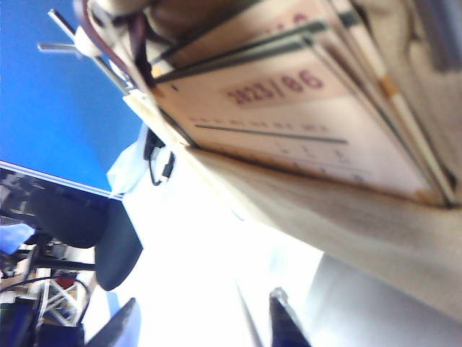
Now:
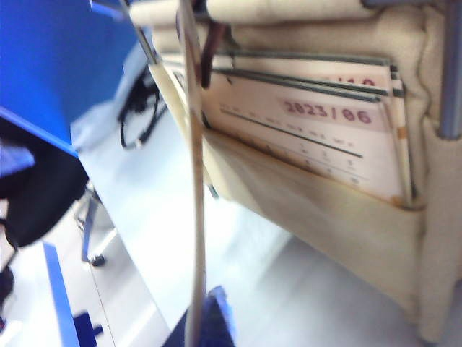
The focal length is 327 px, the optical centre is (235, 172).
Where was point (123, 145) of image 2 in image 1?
[154, 183]
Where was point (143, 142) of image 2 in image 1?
[168, 175]
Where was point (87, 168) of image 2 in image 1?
[130, 210]
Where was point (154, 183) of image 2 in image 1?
[182, 215]
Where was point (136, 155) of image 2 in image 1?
[166, 189]
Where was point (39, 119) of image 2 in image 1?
[78, 175]
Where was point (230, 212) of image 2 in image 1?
[252, 236]
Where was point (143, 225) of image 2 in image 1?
[178, 263]
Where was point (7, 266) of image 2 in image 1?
[80, 319]
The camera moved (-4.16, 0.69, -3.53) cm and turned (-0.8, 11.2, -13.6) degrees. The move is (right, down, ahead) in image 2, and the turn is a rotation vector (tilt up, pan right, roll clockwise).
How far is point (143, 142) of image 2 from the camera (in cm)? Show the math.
Match in image 1: (168, 175)
Lens distortion: small
Without the rotation = (168, 175) rotated by (0.8, -11.2, 13.6) degrees = (100, 146)
Parallax in x = 100 − 143 = -43 px
Pixels from centre = 100 − 235 = -135 px
Depth = (focal length × move right − pixels from centre × move ahead) / parallax = (327 × (-4.16) − (-135) × (-3.53)) / (-43) = (-1360.32 − 476.55) / (-43) = -1836.87 / (-43) = 42.7 cm
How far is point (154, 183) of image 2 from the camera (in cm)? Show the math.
Match in image 1: (182, 215)
Lens distortion: small
Without the rotation = (182, 215) rotated by (0.8, -11.2, 13.6) degrees = (105, 190)
Parallax in x = 105 − 154 = -49 px
Pixels from centre = 105 − 235 = -130 px
Depth = (focal length × move right − pixels from centre × move ahead) / parallax = (327 × (-4.16) − (-130) × (-3.53)) / (-49) = (-1360.32 − 458.9) / (-49) = -1819.22 / (-49) = 37.1 cm
